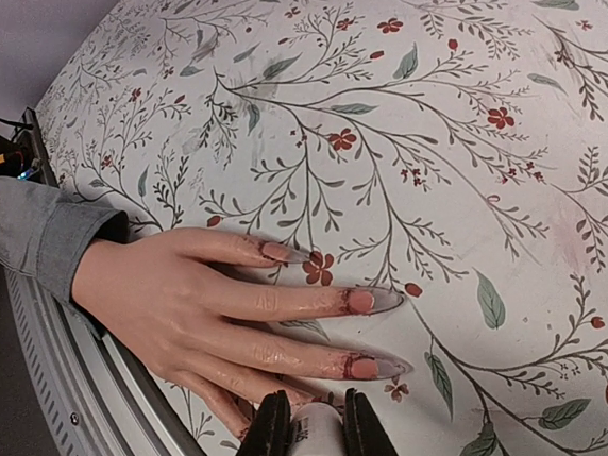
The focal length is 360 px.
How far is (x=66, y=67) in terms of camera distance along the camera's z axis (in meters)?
0.50

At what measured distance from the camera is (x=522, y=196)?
0.15 meters

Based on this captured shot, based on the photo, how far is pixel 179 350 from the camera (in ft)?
0.55

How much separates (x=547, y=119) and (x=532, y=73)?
3.2cm

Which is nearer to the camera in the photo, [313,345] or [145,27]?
[313,345]

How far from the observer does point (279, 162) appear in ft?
0.70

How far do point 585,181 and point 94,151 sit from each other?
1.316ft

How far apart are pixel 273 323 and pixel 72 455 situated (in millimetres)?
216

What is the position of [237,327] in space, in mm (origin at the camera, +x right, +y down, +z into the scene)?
(-31, 47, 163)

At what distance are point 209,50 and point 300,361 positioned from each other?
273 millimetres

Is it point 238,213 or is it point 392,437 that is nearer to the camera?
point 392,437

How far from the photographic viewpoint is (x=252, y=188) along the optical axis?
0.704 ft

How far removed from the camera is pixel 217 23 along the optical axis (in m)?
0.31

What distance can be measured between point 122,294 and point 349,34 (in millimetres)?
223

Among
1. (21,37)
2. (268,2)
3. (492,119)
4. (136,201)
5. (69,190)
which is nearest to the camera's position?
(492,119)

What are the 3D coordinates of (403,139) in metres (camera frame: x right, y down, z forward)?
(0.053, -0.047, 0.183)

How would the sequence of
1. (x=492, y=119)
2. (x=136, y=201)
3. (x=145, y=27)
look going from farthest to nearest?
(x=145, y=27) → (x=136, y=201) → (x=492, y=119)

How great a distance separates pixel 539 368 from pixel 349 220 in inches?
4.51

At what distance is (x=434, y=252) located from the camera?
0.16 m

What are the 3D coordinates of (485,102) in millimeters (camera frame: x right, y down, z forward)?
(97, -67, 170)

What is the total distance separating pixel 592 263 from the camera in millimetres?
123

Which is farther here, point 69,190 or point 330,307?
point 69,190

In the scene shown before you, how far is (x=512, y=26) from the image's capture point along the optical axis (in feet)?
0.58
